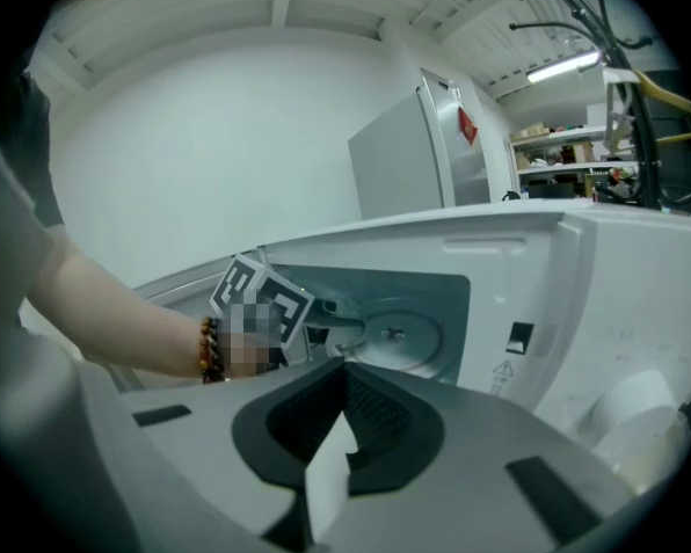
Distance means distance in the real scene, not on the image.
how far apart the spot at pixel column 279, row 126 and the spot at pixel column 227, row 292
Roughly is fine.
About 102 centimeters
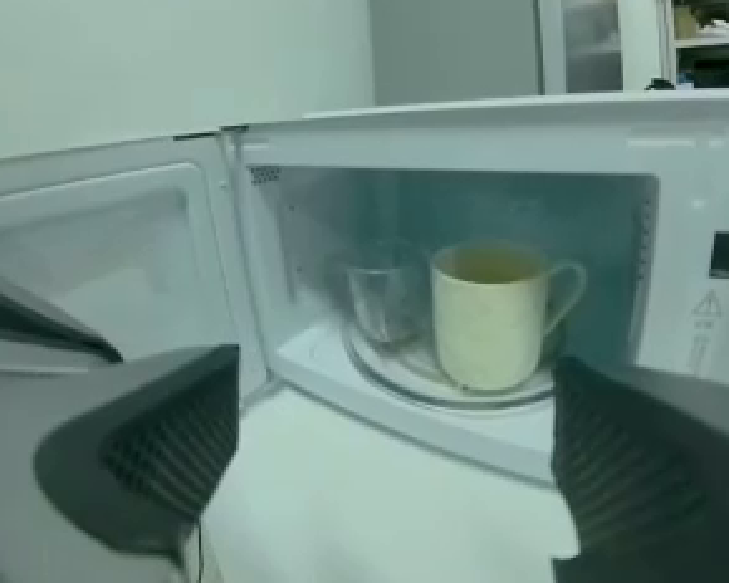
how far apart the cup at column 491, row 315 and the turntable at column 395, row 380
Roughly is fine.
About 10 centimeters
